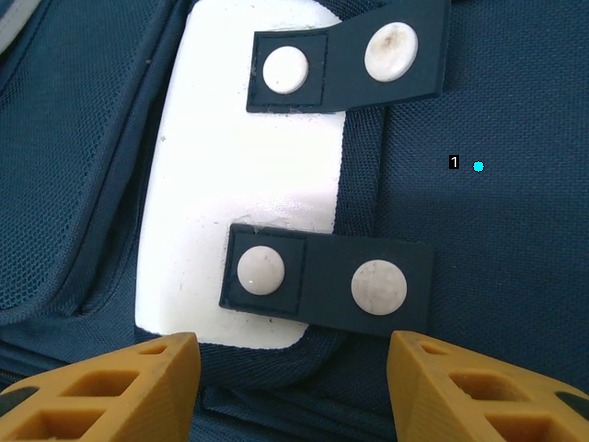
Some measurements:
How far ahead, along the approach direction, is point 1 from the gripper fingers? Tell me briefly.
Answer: Close to 2.4 cm.
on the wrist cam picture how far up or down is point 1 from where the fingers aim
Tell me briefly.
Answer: I'd say 4.2 cm up.
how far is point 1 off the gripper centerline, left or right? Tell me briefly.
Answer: 4.9 cm to the right or so.
